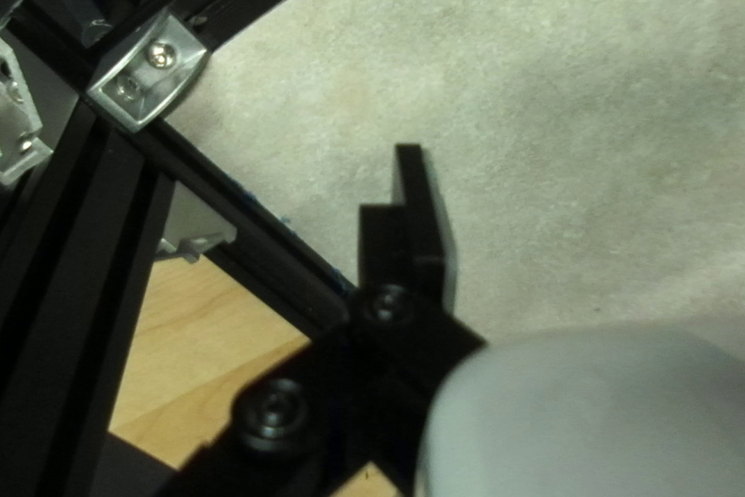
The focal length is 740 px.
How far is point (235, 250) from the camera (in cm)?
25.9
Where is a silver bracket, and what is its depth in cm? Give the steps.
Position in the image: (146, 69)
Edges: (107, 111), (189, 29)
Size in the image = sqrt((189 - 107)^2 + (111 - 29)^2) = 116 px
Real size: about 3.5 cm
Depth = focal length * real size / size in the image = 740 * 3.5 / 116 = 22.3 cm
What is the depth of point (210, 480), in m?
0.090
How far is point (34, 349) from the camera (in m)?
0.163
